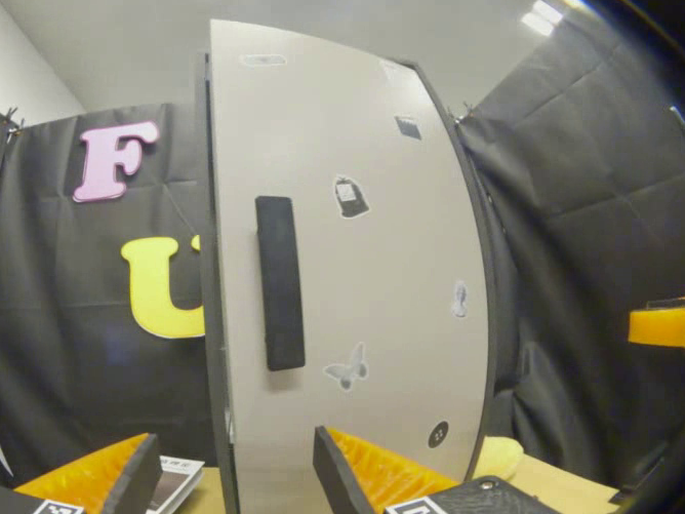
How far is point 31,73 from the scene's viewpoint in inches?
41.79

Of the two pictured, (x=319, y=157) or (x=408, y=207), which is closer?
(x=319, y=157)

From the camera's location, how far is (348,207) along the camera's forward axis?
0.391m

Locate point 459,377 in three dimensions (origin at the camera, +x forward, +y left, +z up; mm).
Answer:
(442, -189, -191)

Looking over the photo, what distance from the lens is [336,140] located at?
0.407m

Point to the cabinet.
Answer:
[347,298]

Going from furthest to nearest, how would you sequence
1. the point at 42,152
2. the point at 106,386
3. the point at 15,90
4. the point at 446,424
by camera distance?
the point at 15,90
the point at 42,152
the point at 106,386
the point at 446,424

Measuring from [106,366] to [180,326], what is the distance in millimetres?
253

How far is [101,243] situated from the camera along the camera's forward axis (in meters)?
0.736

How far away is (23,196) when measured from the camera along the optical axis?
65.6cm

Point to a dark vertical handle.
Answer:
(279, 283)

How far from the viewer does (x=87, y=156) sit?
79.5 cm

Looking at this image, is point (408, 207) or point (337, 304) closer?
point (337, 304)

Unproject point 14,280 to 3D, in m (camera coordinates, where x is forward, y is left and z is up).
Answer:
(0.570, 0.899, -0.058)

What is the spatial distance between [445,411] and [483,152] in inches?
56.88

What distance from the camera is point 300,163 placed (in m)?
0.373

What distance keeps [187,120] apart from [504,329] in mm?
1407

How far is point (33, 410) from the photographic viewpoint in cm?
50.5

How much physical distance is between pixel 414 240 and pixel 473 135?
4.710ft
